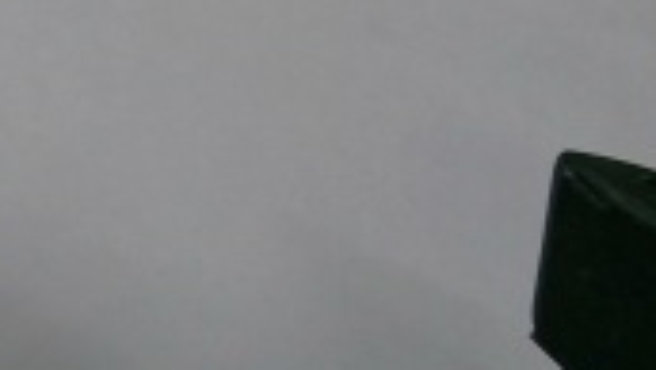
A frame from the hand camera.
- the spot at pixel (322, 310) depth estimate: 15.4 cm
- the spot at pixel (543, 82) camera depth: 22.0 cm
- the spot at pixel (448, 234) depth value: 17.7 cm
- the spot at pixel (455, 291) depth: 16.9 cm
